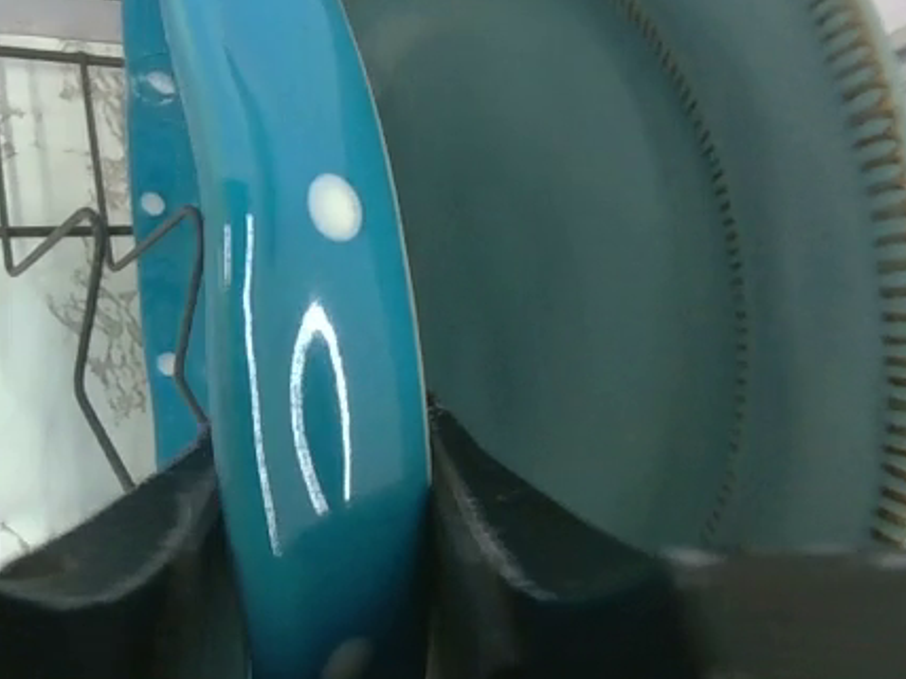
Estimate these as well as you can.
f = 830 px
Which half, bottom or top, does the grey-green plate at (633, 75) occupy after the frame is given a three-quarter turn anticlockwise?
bottom
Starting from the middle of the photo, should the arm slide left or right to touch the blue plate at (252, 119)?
left
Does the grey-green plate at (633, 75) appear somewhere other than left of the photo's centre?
yes
